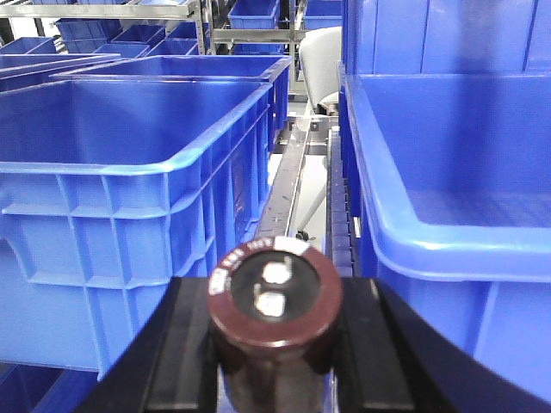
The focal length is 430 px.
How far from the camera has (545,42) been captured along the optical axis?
0.533m

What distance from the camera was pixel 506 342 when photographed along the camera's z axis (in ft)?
0.632

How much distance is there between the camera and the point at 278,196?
1.917 ft

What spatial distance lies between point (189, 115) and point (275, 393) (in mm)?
568

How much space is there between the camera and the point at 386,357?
83 millimetres

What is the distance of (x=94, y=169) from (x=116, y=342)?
0.428 ft

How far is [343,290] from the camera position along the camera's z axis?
0.104m

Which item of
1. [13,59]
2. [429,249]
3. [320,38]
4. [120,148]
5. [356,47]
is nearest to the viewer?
[429,249]

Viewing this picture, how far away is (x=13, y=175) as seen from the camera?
24.4 cm

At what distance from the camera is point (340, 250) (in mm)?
498

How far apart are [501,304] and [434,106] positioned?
437 millimetres

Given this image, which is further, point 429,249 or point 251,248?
point 429,249

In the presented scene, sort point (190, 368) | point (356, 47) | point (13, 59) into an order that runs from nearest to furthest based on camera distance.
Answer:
point (190, 368), point (356, 47), point (13, 59)

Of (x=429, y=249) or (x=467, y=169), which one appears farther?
(x=467, y=169)

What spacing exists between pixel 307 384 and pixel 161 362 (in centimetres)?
3.1

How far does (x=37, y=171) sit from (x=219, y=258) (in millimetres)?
174

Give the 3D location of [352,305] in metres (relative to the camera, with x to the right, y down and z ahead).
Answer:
(0.018, 0.026, 0.099)

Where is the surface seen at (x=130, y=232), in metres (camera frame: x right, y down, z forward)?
(-0.087, 0.024, 0.256)

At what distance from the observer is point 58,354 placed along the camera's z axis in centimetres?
30.6

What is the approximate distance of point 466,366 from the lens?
0.238 feet

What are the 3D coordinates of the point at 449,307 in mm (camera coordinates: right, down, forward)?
(77, 51, 189)

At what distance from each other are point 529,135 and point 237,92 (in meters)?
0.395
